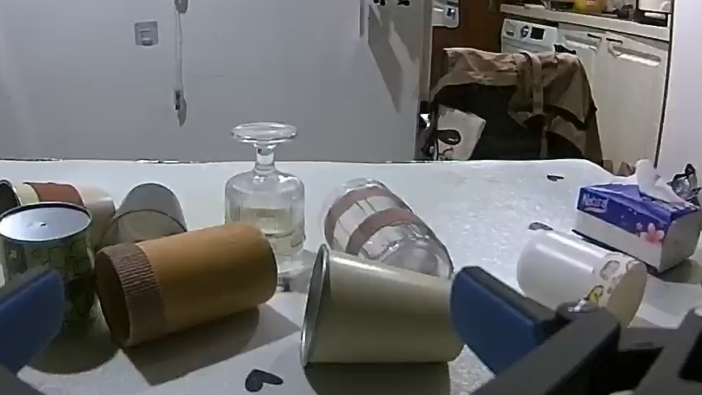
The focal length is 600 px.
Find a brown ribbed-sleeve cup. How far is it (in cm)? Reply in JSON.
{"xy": [186, 282], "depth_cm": 39.3}
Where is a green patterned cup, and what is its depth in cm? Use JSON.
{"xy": [45, 245], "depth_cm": 38.3}
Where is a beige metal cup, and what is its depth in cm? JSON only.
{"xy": [378, 310], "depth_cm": 34.9}
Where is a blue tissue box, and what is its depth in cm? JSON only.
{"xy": [641, 213], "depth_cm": 47.8}
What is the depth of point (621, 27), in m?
2.07
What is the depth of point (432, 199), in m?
0.68
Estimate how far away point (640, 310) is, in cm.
40.9
